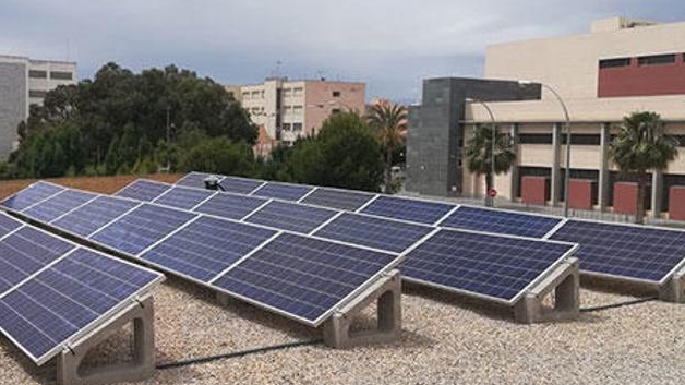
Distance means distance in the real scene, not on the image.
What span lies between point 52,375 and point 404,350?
589 centimetres

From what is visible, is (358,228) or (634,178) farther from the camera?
(634,178)

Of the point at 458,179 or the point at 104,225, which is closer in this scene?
the point at 104,225

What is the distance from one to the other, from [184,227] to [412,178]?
5644 centimetres

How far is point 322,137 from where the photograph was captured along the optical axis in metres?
59.6

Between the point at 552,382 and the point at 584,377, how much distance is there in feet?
2.17

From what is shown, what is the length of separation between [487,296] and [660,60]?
58712 millimetres

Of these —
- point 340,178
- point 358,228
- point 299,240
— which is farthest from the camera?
point 340,178

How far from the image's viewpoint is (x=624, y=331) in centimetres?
1632

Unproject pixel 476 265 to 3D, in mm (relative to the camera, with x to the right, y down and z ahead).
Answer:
(2956, 1625, 17881)

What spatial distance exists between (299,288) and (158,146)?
57.8 m

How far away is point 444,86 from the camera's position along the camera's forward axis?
236 ft

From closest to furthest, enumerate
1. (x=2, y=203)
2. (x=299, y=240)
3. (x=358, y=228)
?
1. (x=299, y=240)
2. (x=358, y=228)
3. (x=2, y=203)

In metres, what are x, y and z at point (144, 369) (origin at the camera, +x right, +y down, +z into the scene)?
(-2.94, 2.63, 11.65)

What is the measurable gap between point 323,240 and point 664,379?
6863 mm

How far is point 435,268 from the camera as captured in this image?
18451 mm

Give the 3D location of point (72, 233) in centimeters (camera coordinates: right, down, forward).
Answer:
(-826, 127, 2388)

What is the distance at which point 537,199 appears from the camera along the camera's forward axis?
65.5 meters

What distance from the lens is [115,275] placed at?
12.5 meters

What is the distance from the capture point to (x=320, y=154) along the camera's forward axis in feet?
191

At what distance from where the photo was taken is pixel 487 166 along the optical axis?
65.6m

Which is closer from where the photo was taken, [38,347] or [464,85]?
[38,347]

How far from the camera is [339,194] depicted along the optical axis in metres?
30.2
